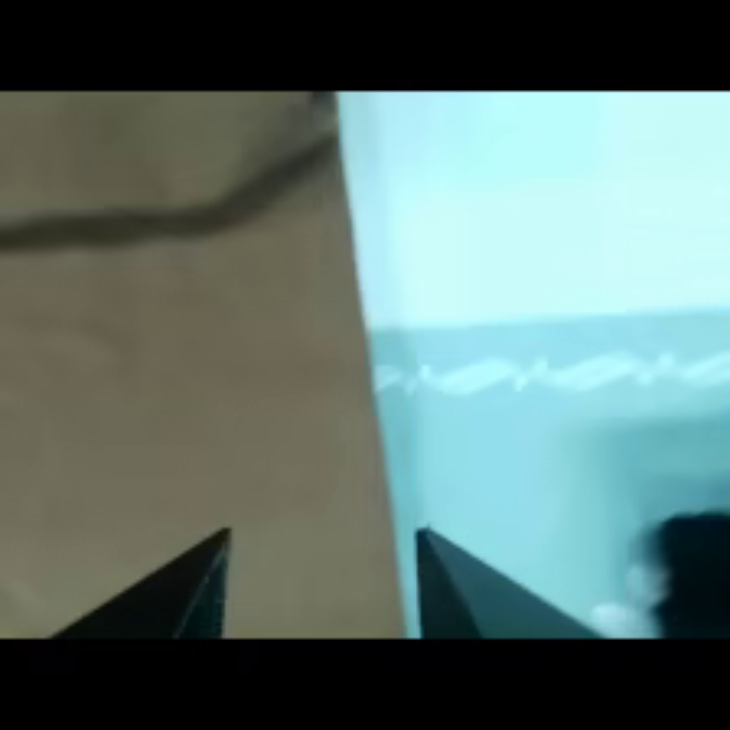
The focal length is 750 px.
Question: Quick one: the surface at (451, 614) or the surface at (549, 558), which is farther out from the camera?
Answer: the surface at (549, 558)

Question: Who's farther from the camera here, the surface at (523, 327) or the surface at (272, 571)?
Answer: the surface at (272, 571)

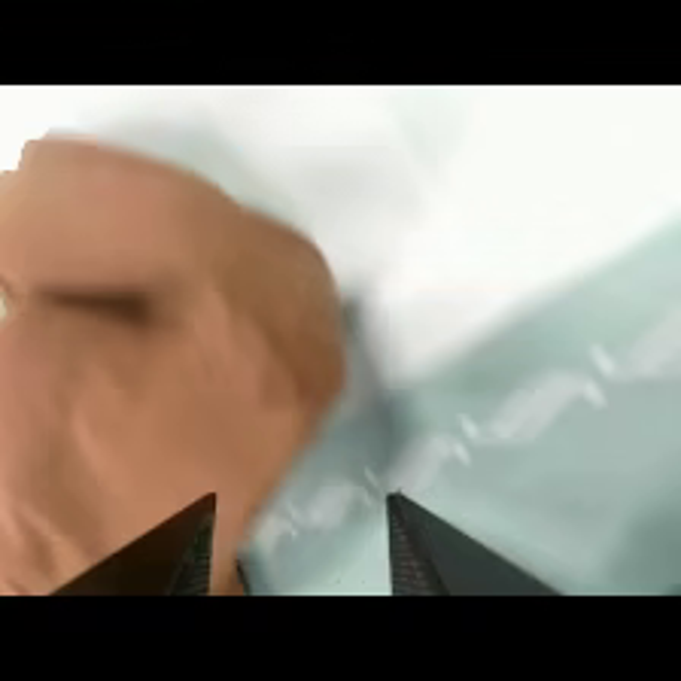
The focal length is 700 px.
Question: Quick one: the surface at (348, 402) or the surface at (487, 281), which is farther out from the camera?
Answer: the surface at (348, 402)

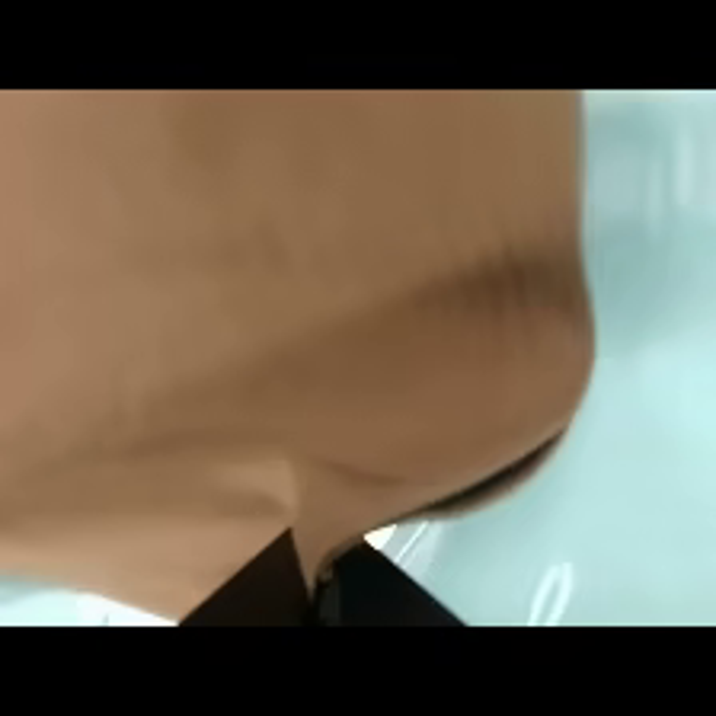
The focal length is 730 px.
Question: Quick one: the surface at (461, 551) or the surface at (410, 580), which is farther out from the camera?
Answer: the surface at (461, 551)

